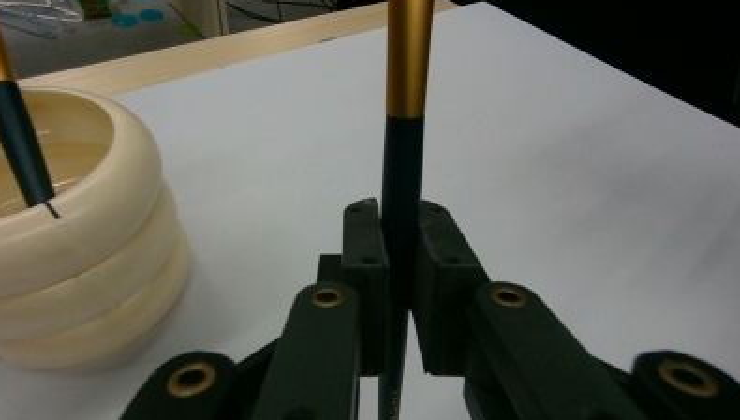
<question>Is the point at (491, 218) nearer the camera than the dark handle at pixel (399, 177) is?</question>
<answer>No</answer>
<question>camera to the point at (137, 207) longer than camera to the point at (64, 150)?</question>
<answer>No</answer>
<question>Tell me which of the point at (240, 240) and the holder at pixel (75, 261) sits nearer to the lens.</question>
<answer>The holder at pixel (75, 261)</answer>
<question>depth of the point at (326, 308)</question>
<answer>0.069 m</answer>
<question>The dark handle at pixel (399, 177) and the holder at pixel (75, 261): distance?</question>
<answer>0.129 m</answer>
<question>Estimate how far from the lens the point at (32, 64) is.</question>
<answer>1.459 m</answer>
